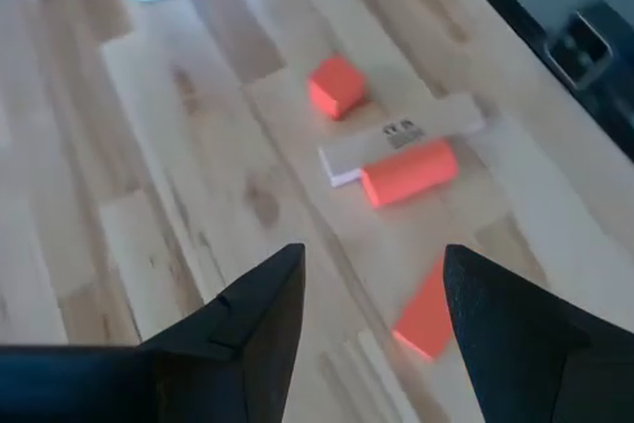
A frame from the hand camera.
Along the viewing direction, how far away is the red cube? Reply in plain English.
The range from the camera to the red cube is 30.0 centimeters.
How long is the red cylinder in actual size? Reply in plain English.
Along its longest axis, the red cylinder measures 6.5 centimeters.
Can I get the width of the red cylinder? Reply in plain English.
Edge to edge, the red cylinder spans 3.1 centimeters.
What's the red cube's width? Reply in plain English.
The red cube is approximately 3.8 centimeters in width.
Next, the distance between the red bar at pixel (428, 315) and the tan bar at pixel (399, 134). Reply in plain English.
The distance from the red bar at pixel (428, 315) to the tan bar at pixel (399, 134) is 12.5 centimeters.
Between the tan bar at pixel (399, 134) and the red bar at pixel (428, 315), what's closest to the camera? Reply in plain English.
Of the tan bar at pixel (399, 134) and the red bar at pixel (428, 315), the lower depth value goes to the red bar.
